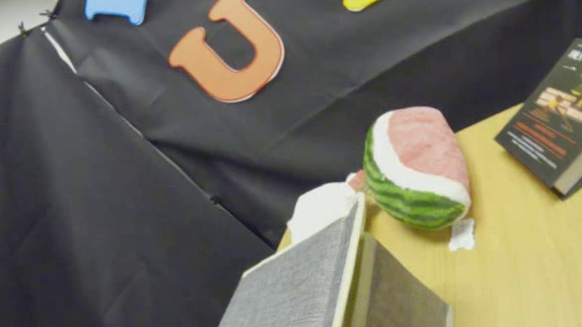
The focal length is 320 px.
A string stretched from the dark book at 576,115 to the watermelon-slice toy at 418,166 would measure 25.4 cm.
Looking at pixel 107,326 and the dark book at 576,115, the camera sits closer to the dark book at 576,115.
Checking the watermelon-slice toy at 418,166 against the wooden table at 533,319, the one with less depth is the wooden table.
Pixel 526,138 lies at roughly 38.1 cm from the camera.
The distance between the camera and pixel 116,254 comes out to 84.4 cm.
From the lens, pixel 182,131 is about 99.1 cm away.
Of pixel 569,318 and pixel 415,12, the one sitting further away is pixel 415,12.
